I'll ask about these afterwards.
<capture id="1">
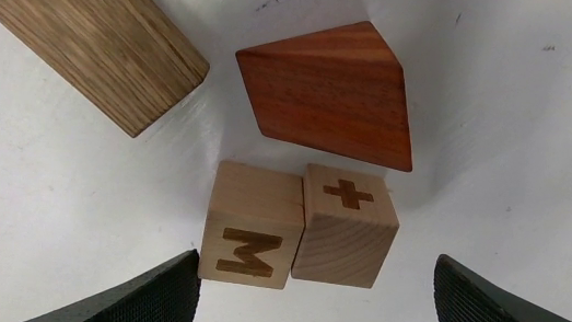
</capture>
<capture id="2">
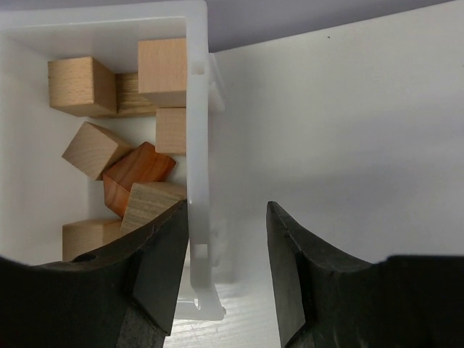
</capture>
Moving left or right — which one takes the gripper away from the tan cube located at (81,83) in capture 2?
right
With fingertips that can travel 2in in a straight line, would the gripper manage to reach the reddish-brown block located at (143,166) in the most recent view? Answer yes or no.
no
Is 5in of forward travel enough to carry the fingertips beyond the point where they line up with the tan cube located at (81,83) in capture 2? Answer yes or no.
yes
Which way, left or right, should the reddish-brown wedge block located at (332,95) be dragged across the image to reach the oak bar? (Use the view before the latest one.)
left
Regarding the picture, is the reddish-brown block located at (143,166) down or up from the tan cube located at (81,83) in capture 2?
down
